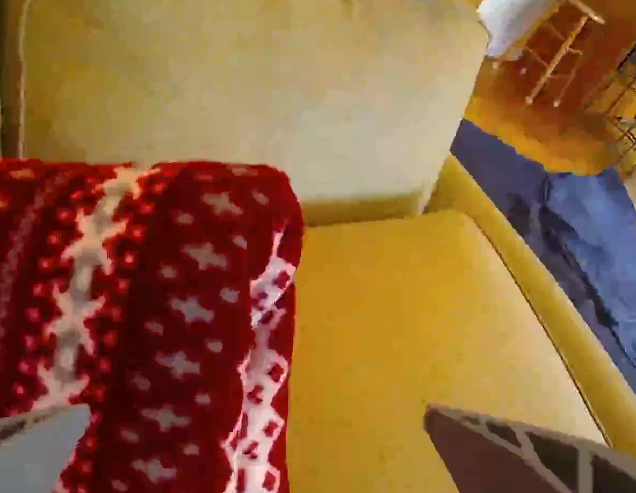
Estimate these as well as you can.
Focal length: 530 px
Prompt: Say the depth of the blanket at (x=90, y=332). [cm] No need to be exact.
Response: 15 centimeters.

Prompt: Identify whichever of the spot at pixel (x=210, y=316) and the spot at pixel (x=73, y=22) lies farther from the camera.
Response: Probably the spot at pixel (x=73, y=22).

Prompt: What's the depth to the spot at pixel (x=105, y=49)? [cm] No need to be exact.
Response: Approximately 46 centimeters.

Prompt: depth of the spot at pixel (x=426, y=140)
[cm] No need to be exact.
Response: Somewhere near 74 centimeters.

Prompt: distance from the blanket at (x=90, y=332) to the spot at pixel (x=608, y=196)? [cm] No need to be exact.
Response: ~301 centimeters

